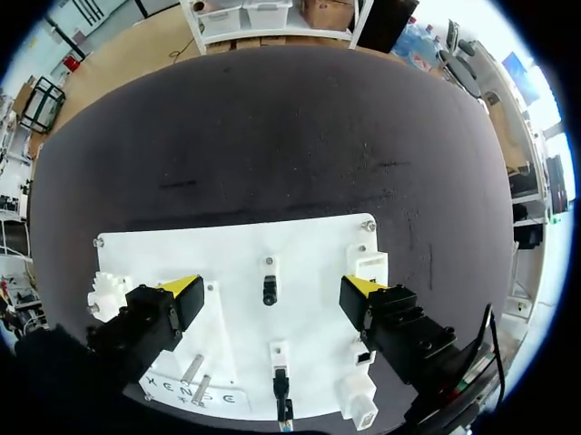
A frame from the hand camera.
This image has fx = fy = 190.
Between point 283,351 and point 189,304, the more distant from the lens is point 283,351.
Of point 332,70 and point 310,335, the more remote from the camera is point 332,70.
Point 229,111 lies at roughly 17 centimetres from the camera.
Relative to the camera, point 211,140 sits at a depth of 16 centimetres.
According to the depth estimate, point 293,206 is 16 centimetres from the camera.
